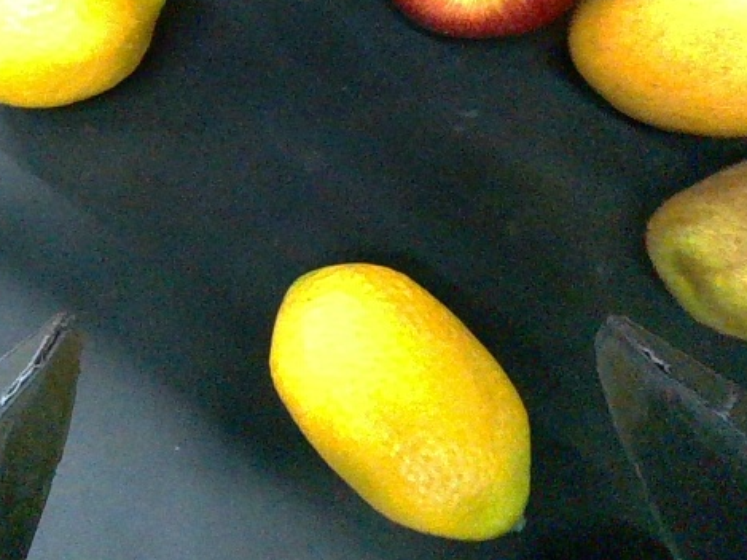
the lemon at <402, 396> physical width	5.1 cm
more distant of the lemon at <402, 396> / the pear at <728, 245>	The pear
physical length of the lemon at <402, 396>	8.6 cm
